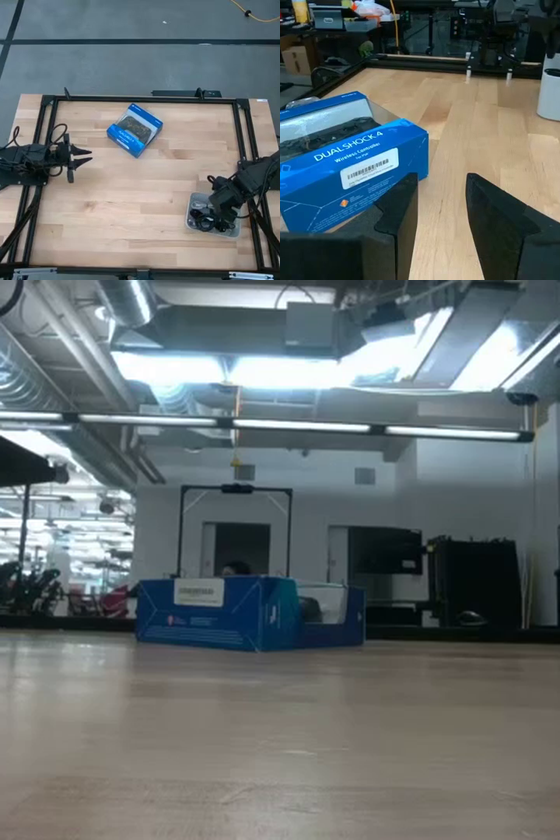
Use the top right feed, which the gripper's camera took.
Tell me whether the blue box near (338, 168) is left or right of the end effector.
The blue box near (338, 168) is positioned to the gripper's left.
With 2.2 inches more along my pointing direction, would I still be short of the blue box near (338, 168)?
Yes.
